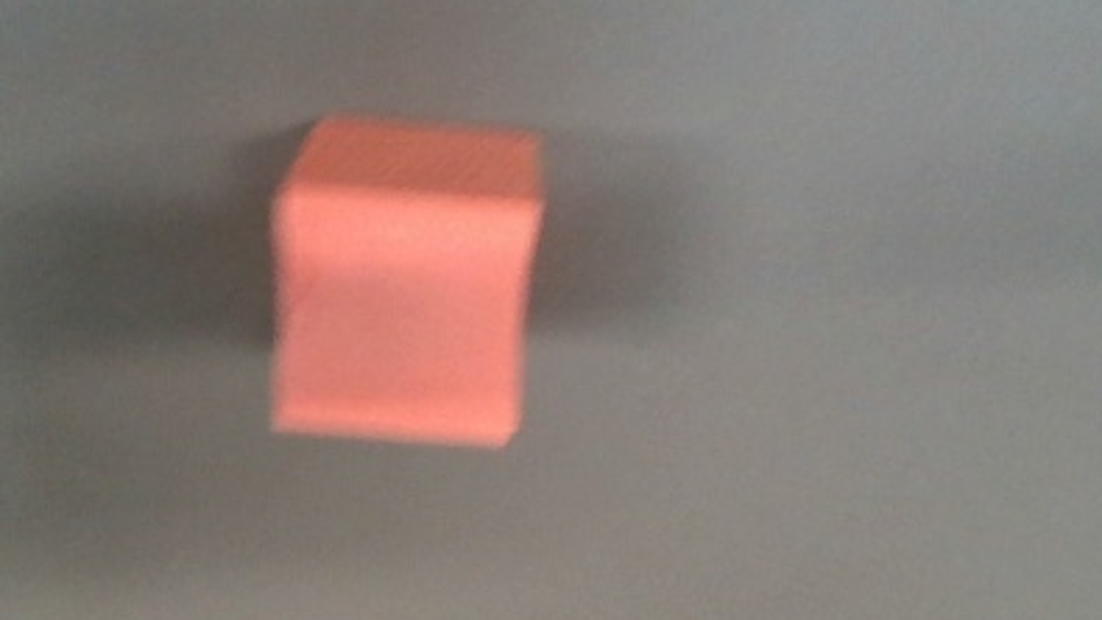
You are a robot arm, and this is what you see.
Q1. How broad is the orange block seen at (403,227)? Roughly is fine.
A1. ~0.06 meters

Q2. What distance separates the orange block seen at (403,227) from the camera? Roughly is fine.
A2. ~0.26 meters

